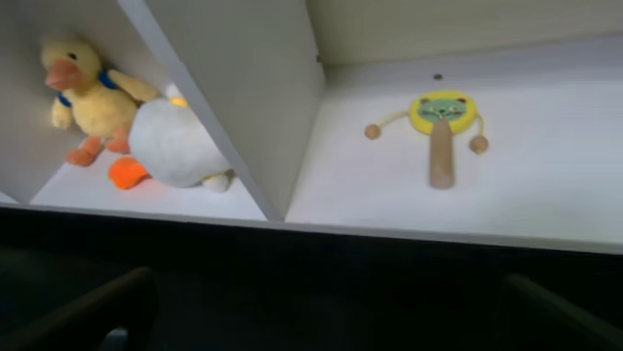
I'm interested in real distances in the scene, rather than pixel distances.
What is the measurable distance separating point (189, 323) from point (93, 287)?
0.489 feet

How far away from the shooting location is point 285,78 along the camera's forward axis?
24.5 cm

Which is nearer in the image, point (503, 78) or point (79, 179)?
point (503, 78)

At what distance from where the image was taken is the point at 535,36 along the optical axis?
0.29m

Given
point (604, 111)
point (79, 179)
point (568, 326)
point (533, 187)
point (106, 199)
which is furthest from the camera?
point (79, 179)

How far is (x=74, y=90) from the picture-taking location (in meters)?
0.34

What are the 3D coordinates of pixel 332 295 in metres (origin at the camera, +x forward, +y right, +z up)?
(0.287, 0.020, -0.106)

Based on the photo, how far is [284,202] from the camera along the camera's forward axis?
24.3 centimetres

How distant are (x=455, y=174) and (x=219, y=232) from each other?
259 mm

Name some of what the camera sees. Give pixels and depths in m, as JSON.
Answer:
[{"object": "rattle drum", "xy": [443, 121], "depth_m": 0.250}]

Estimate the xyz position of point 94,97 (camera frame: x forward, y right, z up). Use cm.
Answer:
(34.9, -23.7, 9.0)

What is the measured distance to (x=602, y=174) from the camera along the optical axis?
20.3 centimetres

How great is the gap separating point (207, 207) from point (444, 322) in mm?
214

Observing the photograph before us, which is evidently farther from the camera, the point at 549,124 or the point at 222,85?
the point at 549,124

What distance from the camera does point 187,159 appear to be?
0.815 feet

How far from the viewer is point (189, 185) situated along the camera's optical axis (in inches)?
11.30

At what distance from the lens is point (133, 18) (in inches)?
4.93

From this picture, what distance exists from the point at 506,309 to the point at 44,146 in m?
0.46
